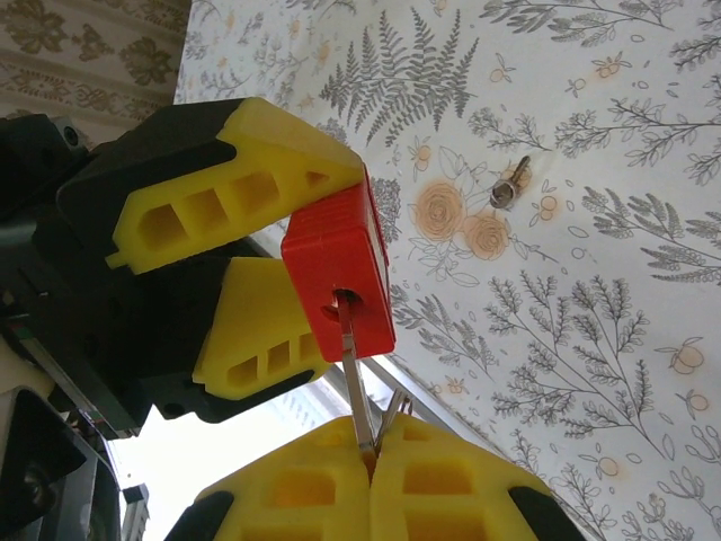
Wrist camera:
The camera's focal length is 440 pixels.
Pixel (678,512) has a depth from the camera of 20.2 centimeters.
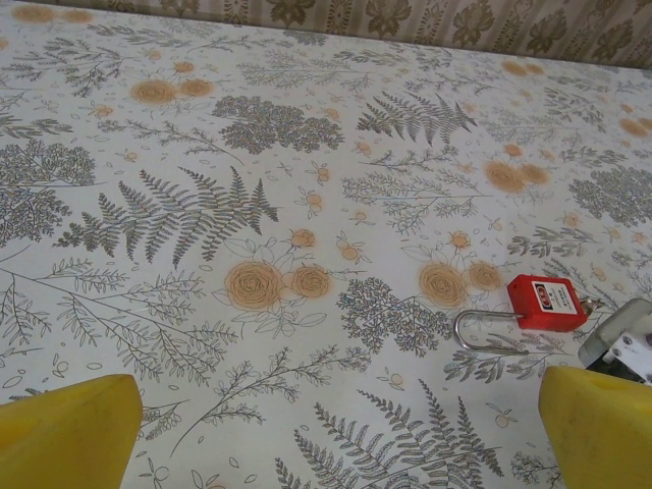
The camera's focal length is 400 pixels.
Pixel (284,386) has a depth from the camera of 24.4 centimeters.
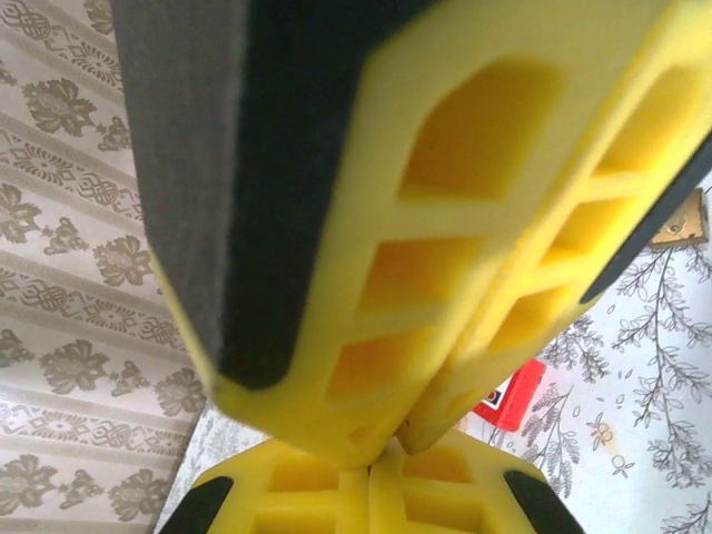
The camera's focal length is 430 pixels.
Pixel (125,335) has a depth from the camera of 55.9 centimeters.
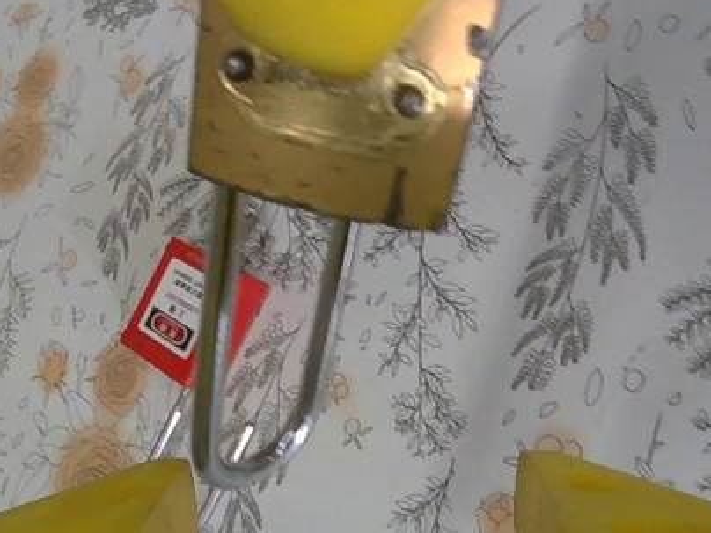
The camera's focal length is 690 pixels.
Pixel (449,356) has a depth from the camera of 22.7 centimeters.
